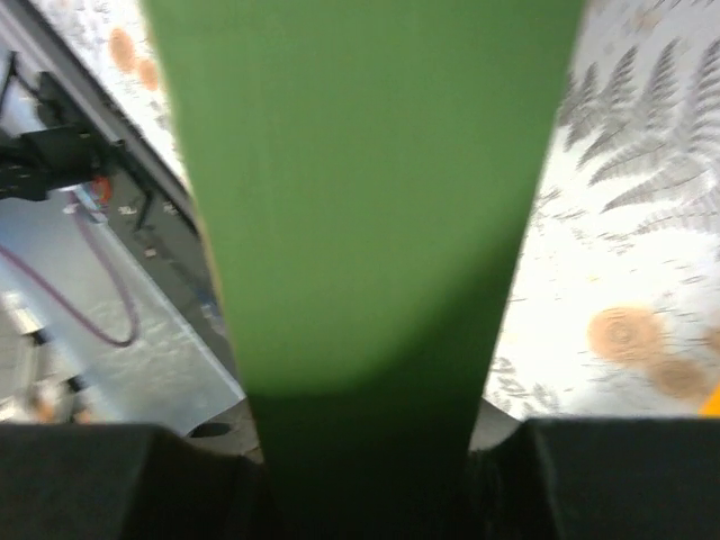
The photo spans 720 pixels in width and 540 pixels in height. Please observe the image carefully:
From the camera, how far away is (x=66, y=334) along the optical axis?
81.1 cm

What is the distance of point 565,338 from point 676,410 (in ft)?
0.268

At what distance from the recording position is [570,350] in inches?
13.24

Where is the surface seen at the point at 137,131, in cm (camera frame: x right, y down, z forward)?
(-23.5, -14.7, 51.8)

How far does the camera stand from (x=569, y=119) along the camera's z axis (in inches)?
11.17

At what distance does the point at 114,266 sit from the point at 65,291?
18.3cm

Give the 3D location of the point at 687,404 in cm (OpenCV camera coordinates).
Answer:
(21.1, 8.6, 30.5)

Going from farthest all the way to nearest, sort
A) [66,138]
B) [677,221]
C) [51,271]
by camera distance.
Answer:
1. [51,271]
2. [66,138]
3. [677,221]

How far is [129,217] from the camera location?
57.2 centimetres

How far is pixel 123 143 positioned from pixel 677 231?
0.520 metres

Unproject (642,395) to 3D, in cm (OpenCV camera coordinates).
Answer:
(19.0, 8.4, 31.9)

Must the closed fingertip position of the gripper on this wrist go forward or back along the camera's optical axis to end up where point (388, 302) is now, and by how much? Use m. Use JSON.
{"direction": "back", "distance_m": 0.100}

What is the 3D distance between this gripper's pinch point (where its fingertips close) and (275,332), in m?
0.101

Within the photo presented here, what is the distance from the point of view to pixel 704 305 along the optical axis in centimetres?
28.0

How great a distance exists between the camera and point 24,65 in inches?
22.73

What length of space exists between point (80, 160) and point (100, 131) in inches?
1.53

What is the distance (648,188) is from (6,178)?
0.539 meters

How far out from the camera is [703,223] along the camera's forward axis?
0.265 metres

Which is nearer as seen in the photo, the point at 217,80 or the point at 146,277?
the point at 217,80

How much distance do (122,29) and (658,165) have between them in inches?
18.58

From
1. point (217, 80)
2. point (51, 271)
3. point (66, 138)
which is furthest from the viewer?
point (51, 271)

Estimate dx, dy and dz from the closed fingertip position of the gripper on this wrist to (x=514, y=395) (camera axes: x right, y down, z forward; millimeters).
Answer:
(119, 78, 226)

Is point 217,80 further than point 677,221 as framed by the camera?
No

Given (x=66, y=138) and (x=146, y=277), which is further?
(x=146, y=277)

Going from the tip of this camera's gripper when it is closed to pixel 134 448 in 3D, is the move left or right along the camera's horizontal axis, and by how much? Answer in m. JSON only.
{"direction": "left", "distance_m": 0.017}

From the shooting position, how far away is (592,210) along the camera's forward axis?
295 millimetres

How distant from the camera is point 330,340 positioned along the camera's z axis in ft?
0.167
